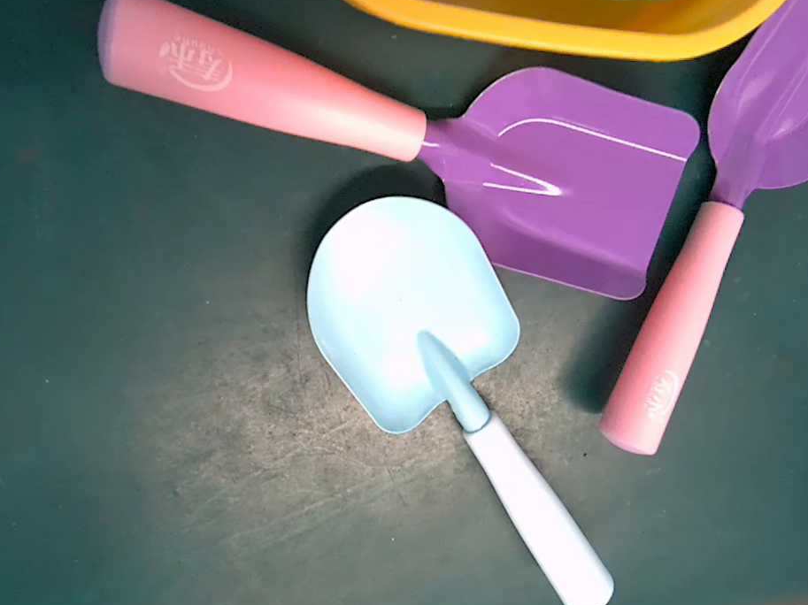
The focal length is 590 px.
Q: Put a dot at the midpoint of the pink handle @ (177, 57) and the light blue shovel: is the light blue shovel to the dot's right or left? Return JSON.
A: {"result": "right"}
Q: Treating the image as a 2D array with row 0 at the bottom, is the light blue shovel in a higher-numbered row than the pink handle? Return JSON.
A: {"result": "no"}
Q: A scanner reads this picture one horizontal line at a time, beginning with the bottom line. Which of the pink handle or the light blue shovel does it reach first? Return JSON.
A: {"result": "the light blue shovel"}
Q: Seen from in front of a backlit sign showing this photo, does the light blue shovel appear to the left or right of the pink handle? Return JSON.
A: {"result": "right"}
